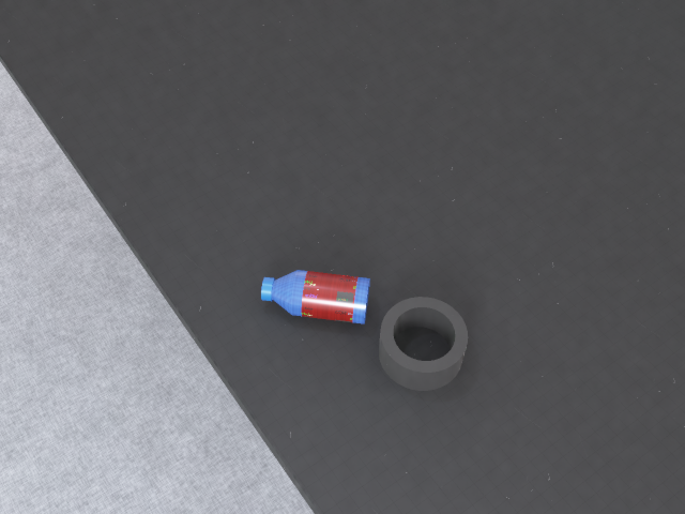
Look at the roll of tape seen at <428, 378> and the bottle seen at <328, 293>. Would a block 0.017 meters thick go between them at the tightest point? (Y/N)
Y
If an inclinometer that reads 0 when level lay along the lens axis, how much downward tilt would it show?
54°
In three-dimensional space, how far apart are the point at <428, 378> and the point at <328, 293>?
0.162 meters
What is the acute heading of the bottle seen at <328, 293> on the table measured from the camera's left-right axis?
8°
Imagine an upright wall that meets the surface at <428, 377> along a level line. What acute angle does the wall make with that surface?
1°
